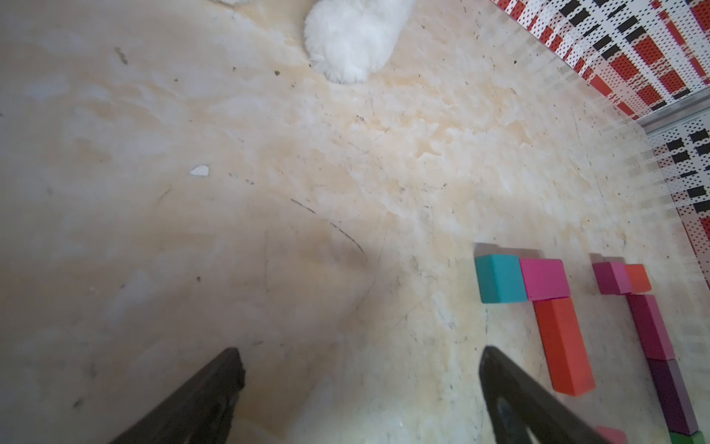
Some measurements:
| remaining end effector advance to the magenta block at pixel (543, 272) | 91 mm |
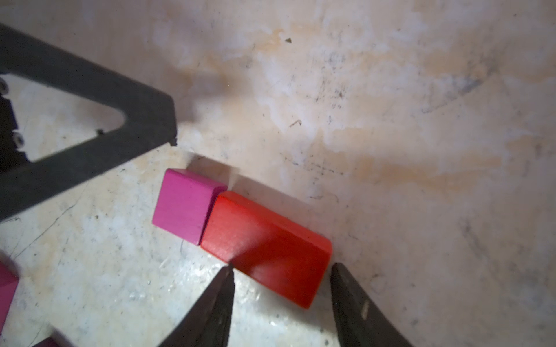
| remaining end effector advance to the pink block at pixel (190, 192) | 24 mm |
